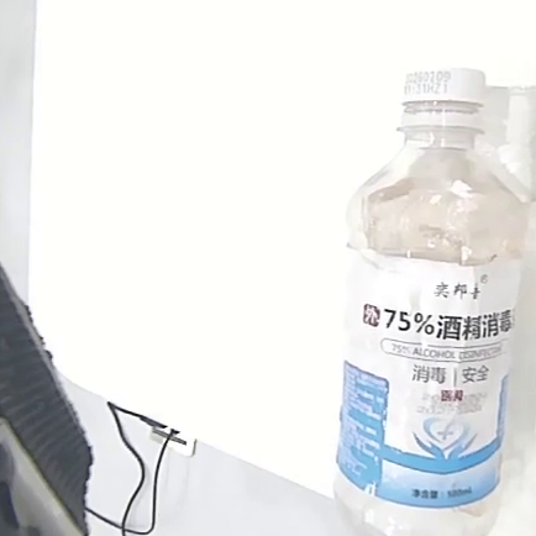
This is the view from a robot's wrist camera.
Could you tell me the width of the label at (430, 331) in centimeters? Return JSON.
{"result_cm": 5.9}

I'm curious how long the label at (430, 331) is. Answer in centimeters. Return JSON.
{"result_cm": 8.8}

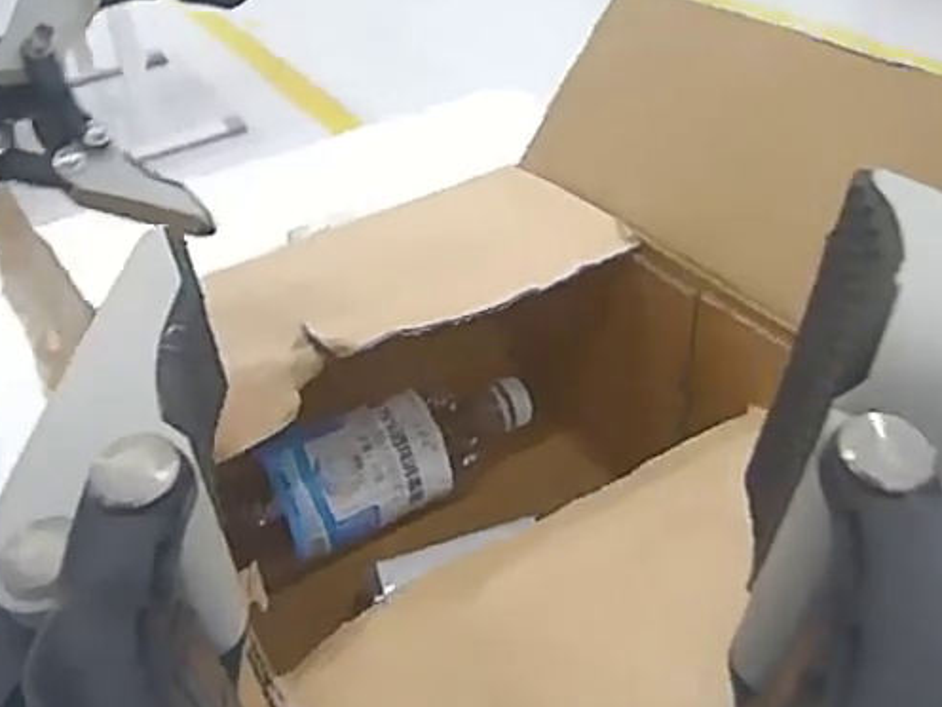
Could you tell me the width of the printed label at (367, 468) in centimeters? Return JSON.
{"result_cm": 6.0}

I'm curious how long the printed label at (367, 468) is. Answer in centimeters. Return JSON.
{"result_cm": 8.9}

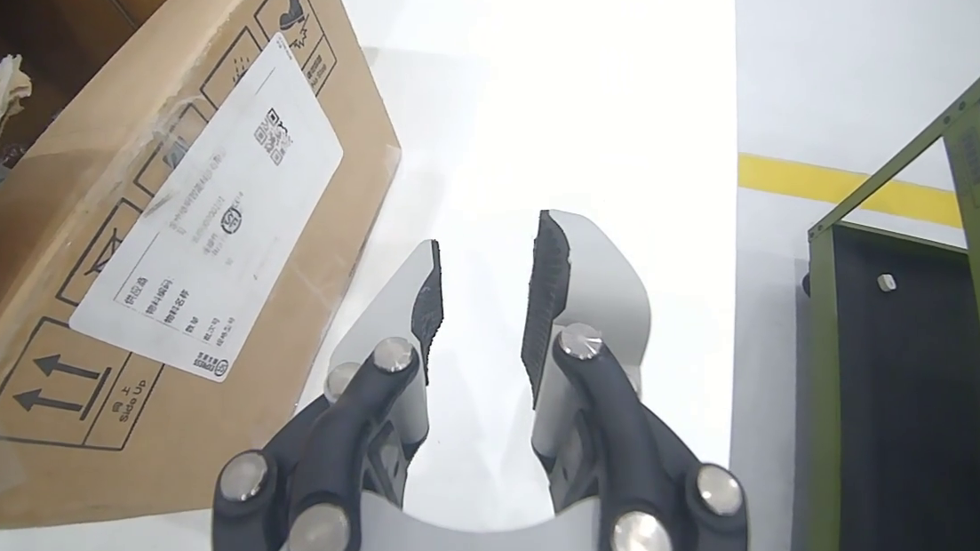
I'm curious how long the white label at (191, 276) is. Answer in centimeters. Return JSON.
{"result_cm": 13.3}

